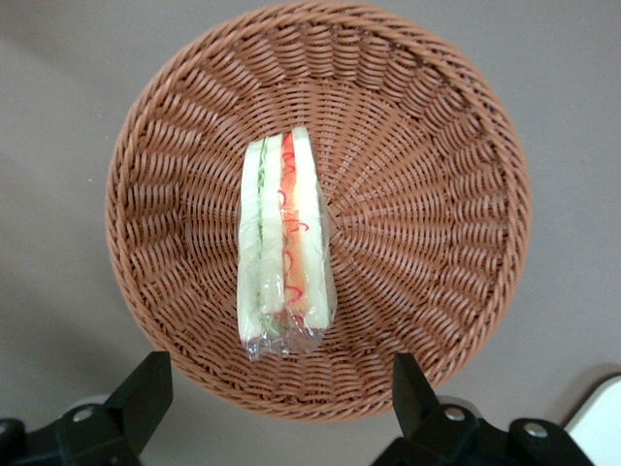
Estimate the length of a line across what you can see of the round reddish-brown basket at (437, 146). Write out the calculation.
Actual size ~ 29.2 cm
Edge pixels: (105, 211), (530, 211)
Apparent size = 530 - 105 = 425 px
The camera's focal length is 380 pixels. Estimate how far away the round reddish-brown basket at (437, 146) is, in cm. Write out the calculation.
Depth = focal length * actual size / apparent size = 380 * 29.2 / 425 = 26.1 cm
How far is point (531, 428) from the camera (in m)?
0.095
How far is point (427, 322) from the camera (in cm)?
29.8
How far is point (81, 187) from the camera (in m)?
0.313
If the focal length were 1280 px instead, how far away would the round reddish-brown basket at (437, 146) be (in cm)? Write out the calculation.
Depth = focal length * actual size / apparent size = 1280 * 29.2 / 425 = 87.9 cm
